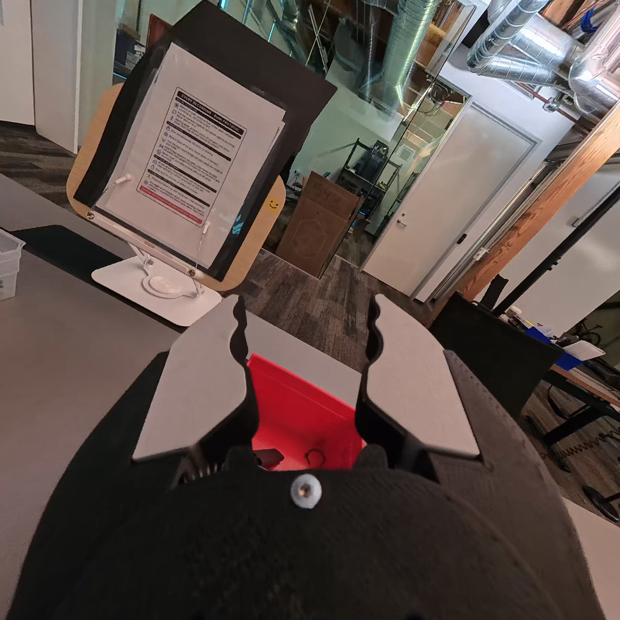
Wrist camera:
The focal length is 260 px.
Operator: depth of the point at (122, 326)
(in inches)
Robot: Approximately 18.3 inches.
Operator: What's the distance to the point at (187, 58) from the camera position (inches)?
Robot: Approximately 16.0 inches.
Operator: depth of the point at (563, 483)
(in inches)
Robot: Approximately 81.8 inches.
